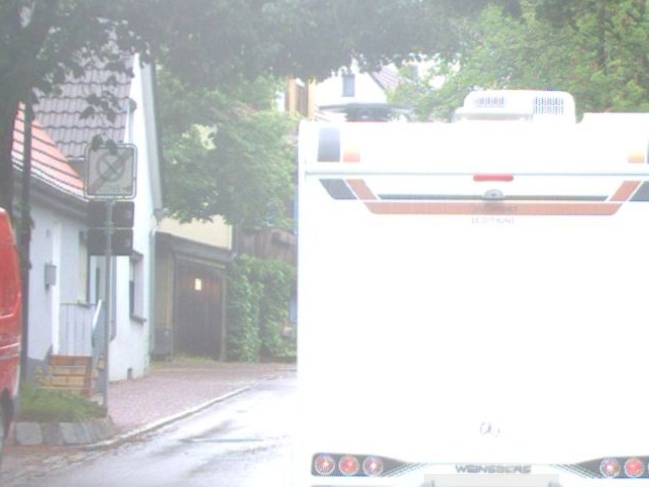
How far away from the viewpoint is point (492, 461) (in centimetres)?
1885

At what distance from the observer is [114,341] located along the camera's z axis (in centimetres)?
5561

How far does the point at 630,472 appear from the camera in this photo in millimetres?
18709

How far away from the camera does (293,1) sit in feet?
124

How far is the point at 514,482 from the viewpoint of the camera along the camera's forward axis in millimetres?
18817

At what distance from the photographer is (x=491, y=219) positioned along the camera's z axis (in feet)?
62.2

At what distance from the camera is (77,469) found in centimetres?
3230

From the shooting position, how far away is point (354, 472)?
18841 mm
